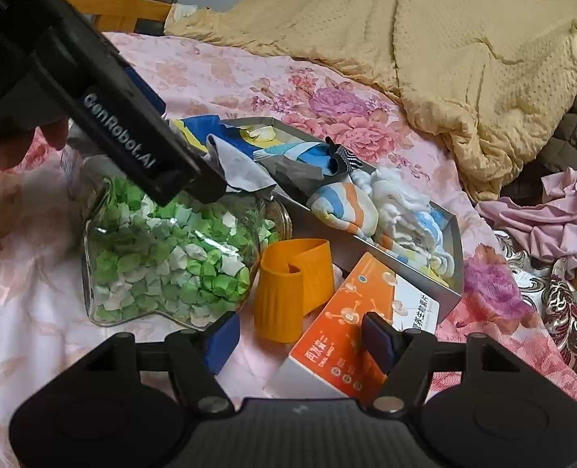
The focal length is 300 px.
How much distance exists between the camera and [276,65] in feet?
2.133

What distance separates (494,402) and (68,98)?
0.448ft

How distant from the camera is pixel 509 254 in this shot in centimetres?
38.0

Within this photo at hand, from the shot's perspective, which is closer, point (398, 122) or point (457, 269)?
point (457, 269)

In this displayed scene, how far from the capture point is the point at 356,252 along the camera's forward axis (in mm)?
235

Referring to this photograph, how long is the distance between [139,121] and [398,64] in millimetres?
804

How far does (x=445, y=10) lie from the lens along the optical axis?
0.680m

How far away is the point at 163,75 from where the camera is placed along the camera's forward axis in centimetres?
42.0

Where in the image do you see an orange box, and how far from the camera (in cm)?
(350, 348), 14.8 cm

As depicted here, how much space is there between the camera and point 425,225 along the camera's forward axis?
0.249 metres

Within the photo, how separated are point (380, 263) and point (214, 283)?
128 millimetres

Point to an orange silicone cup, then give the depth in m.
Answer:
(294,284), 0.148 m

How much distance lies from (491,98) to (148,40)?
85.7cm

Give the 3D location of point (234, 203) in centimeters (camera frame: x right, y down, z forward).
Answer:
(-3.7, -2.1, 20.3)

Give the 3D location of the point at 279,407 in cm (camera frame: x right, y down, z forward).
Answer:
(-0.2, 3.6, 5.4)

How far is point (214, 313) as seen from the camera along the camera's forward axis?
0.171 m

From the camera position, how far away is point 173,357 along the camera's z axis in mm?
75

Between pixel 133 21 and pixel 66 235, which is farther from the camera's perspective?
pixel 133 21

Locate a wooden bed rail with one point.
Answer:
[116,10]

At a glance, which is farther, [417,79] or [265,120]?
[417,79]
